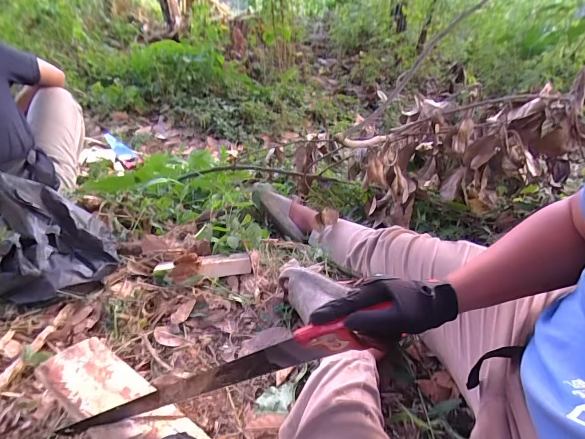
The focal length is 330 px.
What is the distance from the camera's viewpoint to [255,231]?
37.30 inches

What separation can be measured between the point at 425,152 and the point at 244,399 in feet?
2.96

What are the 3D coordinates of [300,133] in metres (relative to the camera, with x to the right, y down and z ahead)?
(0.059, -0.573, 2.211)

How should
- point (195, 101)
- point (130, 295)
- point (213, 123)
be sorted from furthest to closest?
point (195, 101)
point (213, 123)
point (130, 295)

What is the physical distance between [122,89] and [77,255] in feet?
6.99

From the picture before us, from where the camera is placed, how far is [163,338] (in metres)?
0.69

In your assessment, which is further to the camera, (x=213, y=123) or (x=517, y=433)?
(x=213, y=123)

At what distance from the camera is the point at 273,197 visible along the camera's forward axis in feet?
3.77

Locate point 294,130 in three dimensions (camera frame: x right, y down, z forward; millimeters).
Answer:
(16, -581, 2177)

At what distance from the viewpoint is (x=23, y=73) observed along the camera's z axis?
1293mm

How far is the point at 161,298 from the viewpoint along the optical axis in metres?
0.77

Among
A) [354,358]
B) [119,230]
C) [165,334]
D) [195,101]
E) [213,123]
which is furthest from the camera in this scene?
[195,101]

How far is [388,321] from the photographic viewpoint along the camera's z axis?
16.41 inches

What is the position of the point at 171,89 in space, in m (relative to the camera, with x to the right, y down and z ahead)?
(-0.904, -0.977, 2.544)

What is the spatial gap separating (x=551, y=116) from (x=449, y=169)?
1.100ft

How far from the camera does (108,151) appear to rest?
1.98 metres

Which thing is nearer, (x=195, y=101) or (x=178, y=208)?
(x=178, y=208)

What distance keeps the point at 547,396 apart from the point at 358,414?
0.761 feet

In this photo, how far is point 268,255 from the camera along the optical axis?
962 mm

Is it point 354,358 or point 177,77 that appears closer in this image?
point 354,358

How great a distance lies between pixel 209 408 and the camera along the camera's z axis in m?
0.56

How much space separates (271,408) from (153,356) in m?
0.27

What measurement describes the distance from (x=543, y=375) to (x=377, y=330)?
0.574ft
